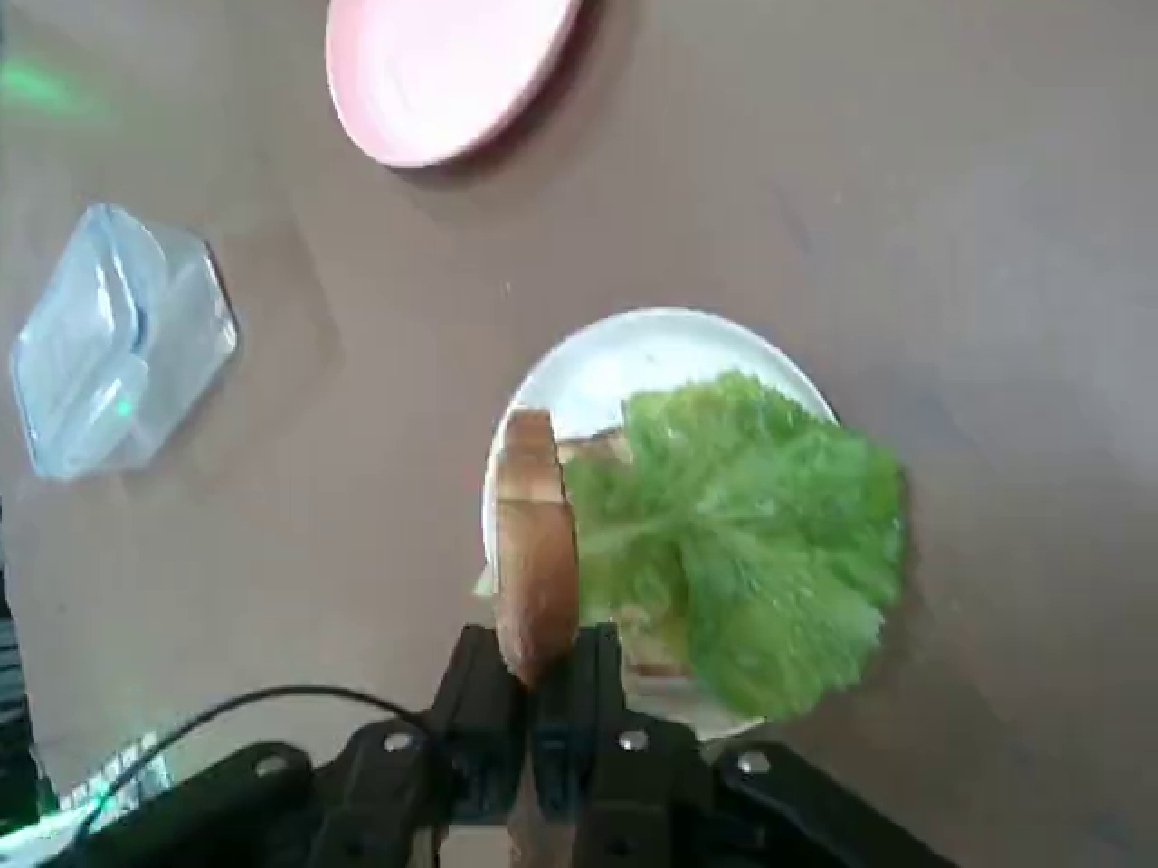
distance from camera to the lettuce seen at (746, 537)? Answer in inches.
~9.8 inches
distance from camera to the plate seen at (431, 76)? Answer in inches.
~16.4 inches
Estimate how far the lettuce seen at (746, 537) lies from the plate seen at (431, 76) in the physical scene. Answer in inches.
~13.3 inches
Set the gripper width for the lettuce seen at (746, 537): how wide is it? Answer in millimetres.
~131 millimetres
